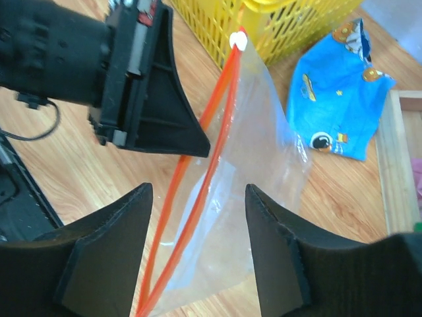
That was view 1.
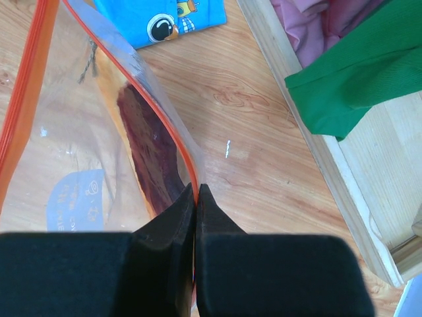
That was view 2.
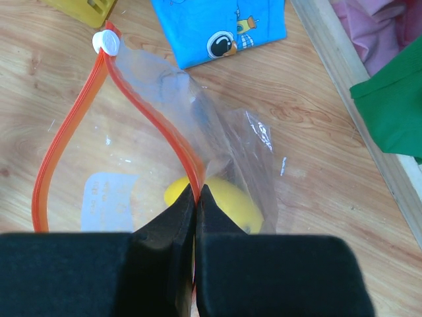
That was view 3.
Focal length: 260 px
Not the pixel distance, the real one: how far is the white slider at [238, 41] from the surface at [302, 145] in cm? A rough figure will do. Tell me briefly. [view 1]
roughly 26 cm

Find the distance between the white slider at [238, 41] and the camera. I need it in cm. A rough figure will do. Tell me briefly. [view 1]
I'd say 23 cm.

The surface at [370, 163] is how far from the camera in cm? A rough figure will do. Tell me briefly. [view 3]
I'd say 34 cm.

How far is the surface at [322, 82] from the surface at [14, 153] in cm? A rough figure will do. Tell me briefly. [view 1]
roughly 54 cm

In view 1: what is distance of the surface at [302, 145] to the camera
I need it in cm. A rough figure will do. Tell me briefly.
I'd estimate 44 cm.

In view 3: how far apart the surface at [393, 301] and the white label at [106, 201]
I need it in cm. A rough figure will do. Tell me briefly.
42 cm

